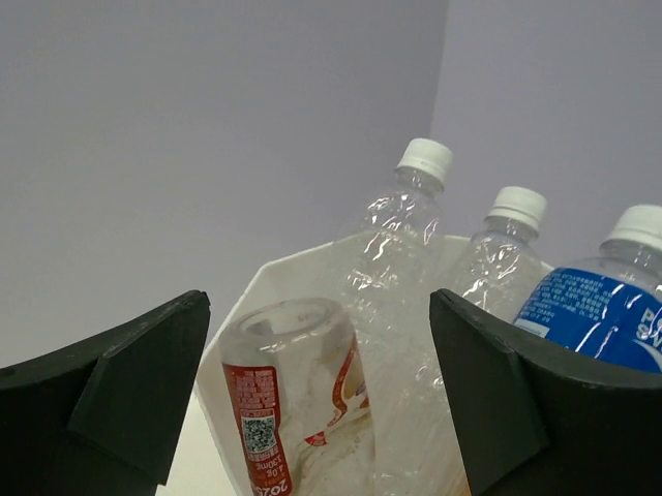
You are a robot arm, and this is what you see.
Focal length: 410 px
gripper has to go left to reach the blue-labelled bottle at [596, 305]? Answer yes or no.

no

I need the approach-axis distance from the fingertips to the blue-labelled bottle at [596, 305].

Close to 0.8cm.

